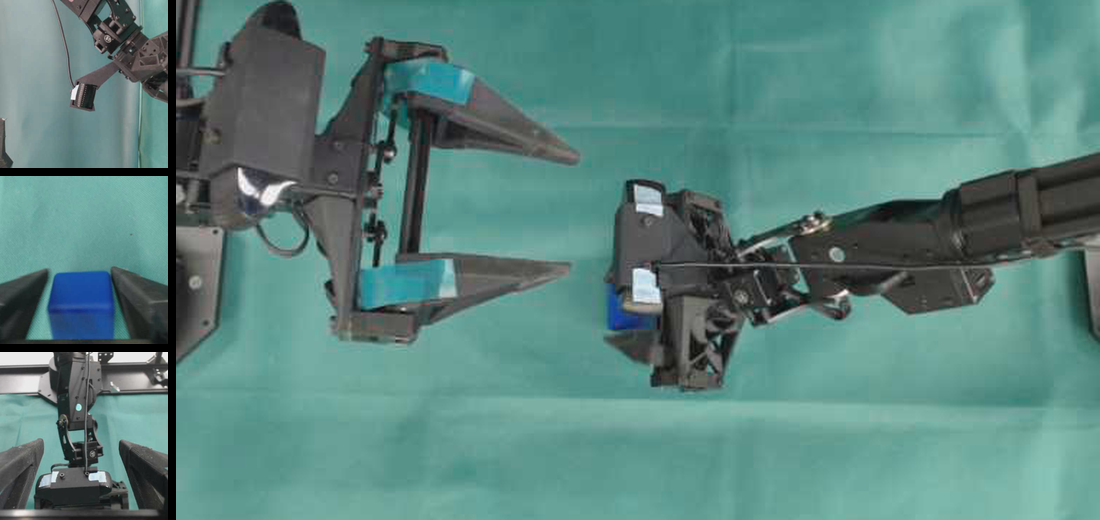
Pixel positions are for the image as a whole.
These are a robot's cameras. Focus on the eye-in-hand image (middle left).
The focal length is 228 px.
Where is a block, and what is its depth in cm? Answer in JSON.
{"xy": [81, 291], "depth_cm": 13.4}
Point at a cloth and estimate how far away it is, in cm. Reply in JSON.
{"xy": [82, 221], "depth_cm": 20.0}
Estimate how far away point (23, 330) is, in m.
0.118
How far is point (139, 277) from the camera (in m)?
0.124
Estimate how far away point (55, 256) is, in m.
0.194
